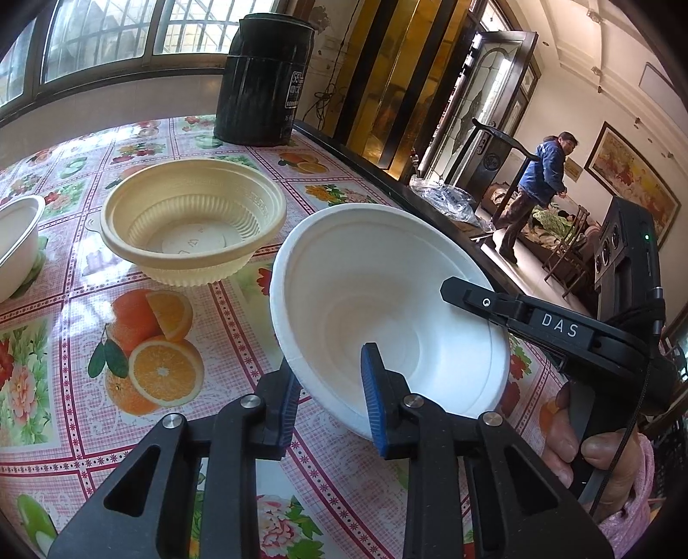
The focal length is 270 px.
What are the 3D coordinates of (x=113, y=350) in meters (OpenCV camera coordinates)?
(-0.134, 0.042, 0.119)

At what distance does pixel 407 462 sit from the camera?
12.3 cm

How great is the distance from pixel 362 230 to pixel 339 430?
0.126 metres

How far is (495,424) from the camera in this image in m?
0.061

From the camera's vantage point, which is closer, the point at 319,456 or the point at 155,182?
the point at 319,456

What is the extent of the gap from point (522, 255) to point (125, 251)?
3367mm

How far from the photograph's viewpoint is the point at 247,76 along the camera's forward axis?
317mm

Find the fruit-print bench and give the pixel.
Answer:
(65, 344)

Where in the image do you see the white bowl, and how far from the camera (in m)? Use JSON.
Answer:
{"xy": [389, 310], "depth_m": 0.189}

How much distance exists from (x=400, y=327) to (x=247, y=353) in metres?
0.106

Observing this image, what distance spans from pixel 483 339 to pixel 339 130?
1.457m

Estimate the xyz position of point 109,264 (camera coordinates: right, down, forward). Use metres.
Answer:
(-0.177, -0.014, 0.158)

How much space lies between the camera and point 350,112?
1219mm

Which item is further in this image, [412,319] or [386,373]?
[412,319]

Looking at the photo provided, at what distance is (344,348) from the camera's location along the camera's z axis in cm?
16.3

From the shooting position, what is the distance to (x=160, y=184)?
19.2cm

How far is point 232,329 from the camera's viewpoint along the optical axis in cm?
16.1

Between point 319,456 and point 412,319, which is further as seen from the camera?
point 412,319

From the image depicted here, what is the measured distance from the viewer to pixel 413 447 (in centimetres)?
6.3
